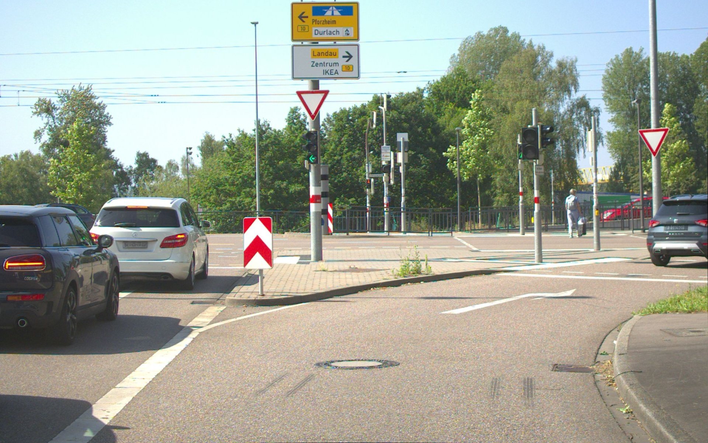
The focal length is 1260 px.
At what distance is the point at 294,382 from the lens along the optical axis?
1065 centimetres

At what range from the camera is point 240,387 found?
10.3m

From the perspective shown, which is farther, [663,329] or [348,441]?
[663,329]

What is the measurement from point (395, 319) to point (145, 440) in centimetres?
838

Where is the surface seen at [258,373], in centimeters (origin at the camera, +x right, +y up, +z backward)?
(-82, -137, -1111)

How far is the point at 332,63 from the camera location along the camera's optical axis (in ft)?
99.9

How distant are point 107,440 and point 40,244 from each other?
16.9 feet

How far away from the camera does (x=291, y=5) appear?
99.6 feet

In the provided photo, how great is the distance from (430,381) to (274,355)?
7.88 feet

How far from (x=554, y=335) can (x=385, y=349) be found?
7.18 feet

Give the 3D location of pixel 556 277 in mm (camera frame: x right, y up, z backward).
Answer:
(3925, -1149, -24232)

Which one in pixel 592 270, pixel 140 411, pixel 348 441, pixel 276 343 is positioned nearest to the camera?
pixel 348 441

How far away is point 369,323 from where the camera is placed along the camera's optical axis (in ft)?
51.6

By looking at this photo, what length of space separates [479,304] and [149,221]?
5.78 m

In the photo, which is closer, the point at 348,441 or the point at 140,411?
the point at 348,441

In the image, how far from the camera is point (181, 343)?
13.5 m

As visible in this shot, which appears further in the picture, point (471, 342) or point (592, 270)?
point (592, 270)

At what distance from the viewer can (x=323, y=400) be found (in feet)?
31.4

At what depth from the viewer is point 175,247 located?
2031 centimetres

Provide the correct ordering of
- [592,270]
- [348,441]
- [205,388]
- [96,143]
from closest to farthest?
[348,441] → [205,388] → [592,270] → [96,143]

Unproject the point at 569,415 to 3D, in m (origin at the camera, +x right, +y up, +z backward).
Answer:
(1.55, -1.40, -8.97)

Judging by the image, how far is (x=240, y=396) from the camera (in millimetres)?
9804

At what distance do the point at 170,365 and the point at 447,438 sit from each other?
438 centimetres
